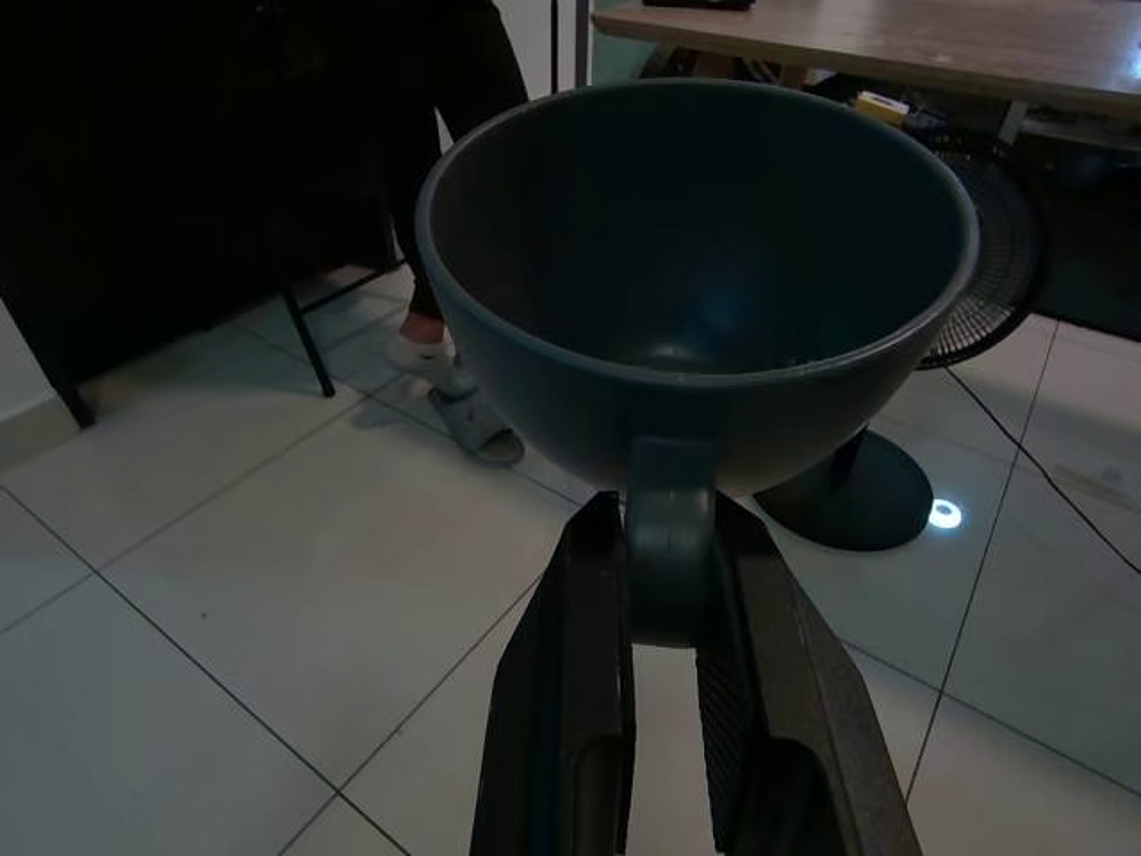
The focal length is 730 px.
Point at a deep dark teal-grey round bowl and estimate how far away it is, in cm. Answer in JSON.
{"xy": [696, 266], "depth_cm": 16.3}
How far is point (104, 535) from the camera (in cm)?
110.1
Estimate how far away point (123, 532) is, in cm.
110.7
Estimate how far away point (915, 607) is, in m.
1.01
